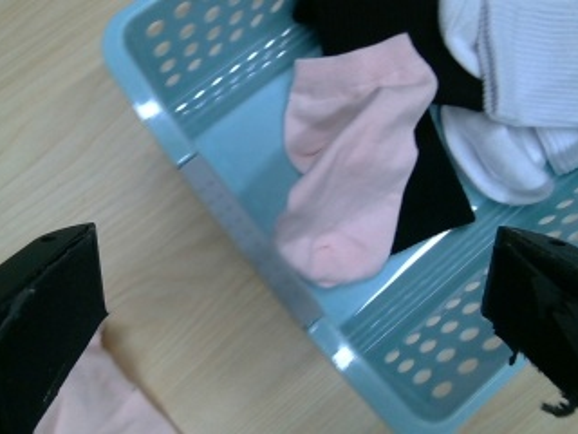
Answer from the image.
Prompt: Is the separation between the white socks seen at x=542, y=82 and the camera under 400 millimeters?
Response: yes

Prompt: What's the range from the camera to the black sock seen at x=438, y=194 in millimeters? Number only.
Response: 243

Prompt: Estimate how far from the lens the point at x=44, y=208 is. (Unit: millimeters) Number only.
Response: 217

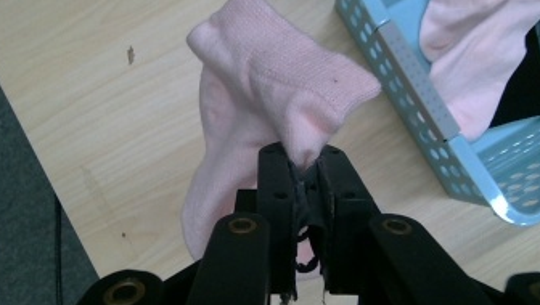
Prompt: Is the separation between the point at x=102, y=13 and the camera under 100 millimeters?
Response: no

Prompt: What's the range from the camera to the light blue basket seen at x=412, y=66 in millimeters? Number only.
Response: 207

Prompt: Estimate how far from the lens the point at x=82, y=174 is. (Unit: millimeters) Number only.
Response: 289

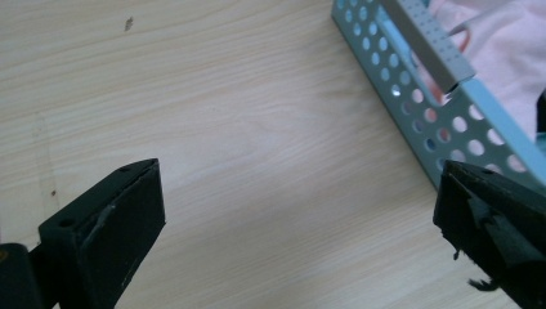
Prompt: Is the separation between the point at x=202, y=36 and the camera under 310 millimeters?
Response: yes

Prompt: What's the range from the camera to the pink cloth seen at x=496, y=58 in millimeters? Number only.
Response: 198

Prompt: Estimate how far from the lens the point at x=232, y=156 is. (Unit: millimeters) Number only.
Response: 202

